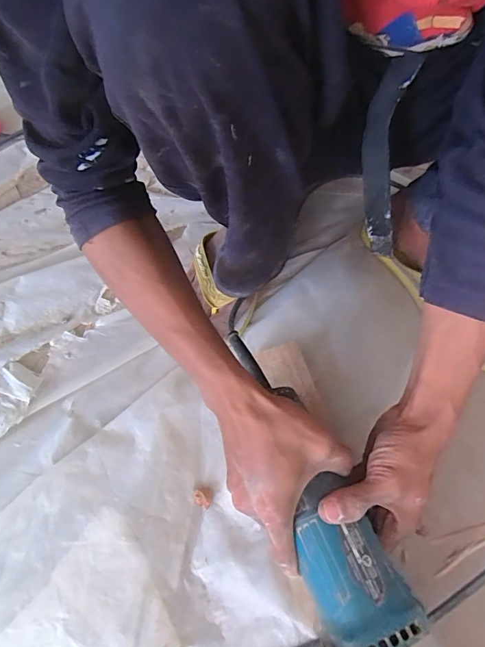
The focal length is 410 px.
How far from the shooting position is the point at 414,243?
47.6 cm

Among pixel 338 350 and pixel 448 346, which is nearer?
pixel 448 346

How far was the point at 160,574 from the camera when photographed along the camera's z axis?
1.238 feet

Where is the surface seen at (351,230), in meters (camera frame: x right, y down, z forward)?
(0.144, -0.126, 0.545)

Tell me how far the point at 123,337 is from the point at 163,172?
0.268 meters

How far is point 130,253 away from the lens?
0.312 m

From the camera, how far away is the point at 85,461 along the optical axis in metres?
0.409

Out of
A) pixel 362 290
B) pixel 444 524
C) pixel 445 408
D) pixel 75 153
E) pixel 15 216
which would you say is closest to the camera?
pixel 75 153

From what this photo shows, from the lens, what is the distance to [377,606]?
281 mm

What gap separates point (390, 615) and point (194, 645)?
0.597 feet

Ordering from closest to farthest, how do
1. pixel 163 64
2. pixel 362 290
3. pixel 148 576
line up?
pixel 163 64, pixel 148 576, pixel 362 290

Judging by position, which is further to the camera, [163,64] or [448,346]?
[448,346]

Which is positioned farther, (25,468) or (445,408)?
(25,468)

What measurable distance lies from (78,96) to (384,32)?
19.4 centimetres

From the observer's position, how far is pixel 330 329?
47.2 cm

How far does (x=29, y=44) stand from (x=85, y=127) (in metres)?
0.052

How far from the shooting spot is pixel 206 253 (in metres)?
0.482

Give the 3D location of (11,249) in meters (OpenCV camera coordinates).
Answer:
(-0.324, -0.104, 0.541)

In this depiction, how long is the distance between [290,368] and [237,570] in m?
0.192

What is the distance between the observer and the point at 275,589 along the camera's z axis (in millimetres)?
374

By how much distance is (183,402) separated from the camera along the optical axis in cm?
43.8

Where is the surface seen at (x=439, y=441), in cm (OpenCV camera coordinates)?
(14.7, 8.8, 32.3)

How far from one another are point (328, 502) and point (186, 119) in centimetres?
26.7
